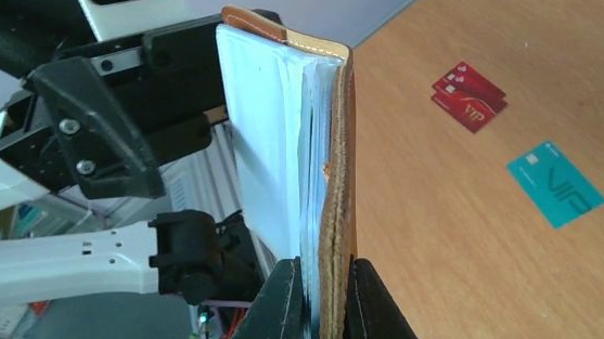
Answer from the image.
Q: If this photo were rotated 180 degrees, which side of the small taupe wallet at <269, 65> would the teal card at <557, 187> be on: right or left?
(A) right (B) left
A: B
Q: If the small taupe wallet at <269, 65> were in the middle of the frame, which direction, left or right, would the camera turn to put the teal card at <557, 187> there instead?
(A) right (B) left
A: A
